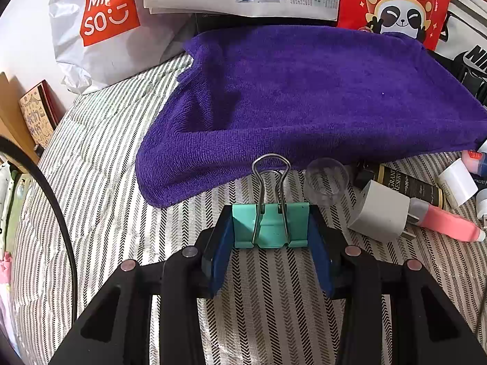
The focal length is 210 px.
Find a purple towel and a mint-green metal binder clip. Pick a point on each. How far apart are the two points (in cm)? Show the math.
Purple towel: at (303, 93), depth ≈ 19.6 cm
Mint-green metal binder clip: at (265, 225), depth ≈ 11.0 cm
Offset across the image ≈ 10.5 cm
Depth offset = 19.6 - 11.0 = 8.6 cm
Total distance = sqrt(offset across the image^2 + depth offset^2) = sqrt(10.5^2 + 8.6^2) = 13.6 cm
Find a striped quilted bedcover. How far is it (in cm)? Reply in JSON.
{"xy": [270, 314], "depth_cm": 8.9}
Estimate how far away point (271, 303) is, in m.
0.093
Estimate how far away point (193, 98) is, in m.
0.140
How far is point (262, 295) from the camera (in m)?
0.096
